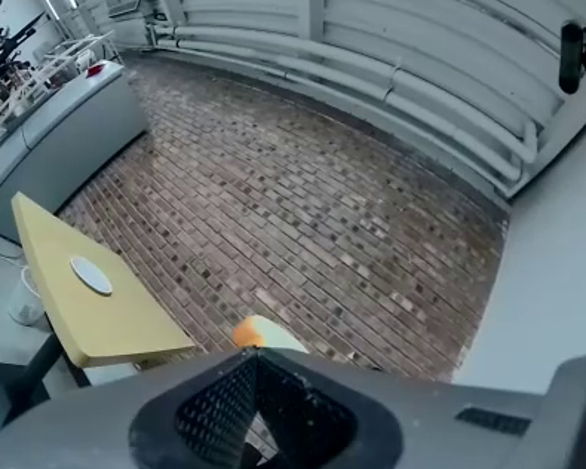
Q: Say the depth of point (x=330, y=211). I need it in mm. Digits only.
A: 1311
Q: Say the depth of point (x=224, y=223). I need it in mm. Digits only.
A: 1265
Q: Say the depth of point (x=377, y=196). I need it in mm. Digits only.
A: 1369
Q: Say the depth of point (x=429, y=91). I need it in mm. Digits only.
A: 1186
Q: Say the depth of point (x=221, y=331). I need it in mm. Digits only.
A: 1015
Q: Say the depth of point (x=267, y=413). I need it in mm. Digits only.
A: 94
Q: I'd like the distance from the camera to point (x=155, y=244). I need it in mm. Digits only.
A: 1198
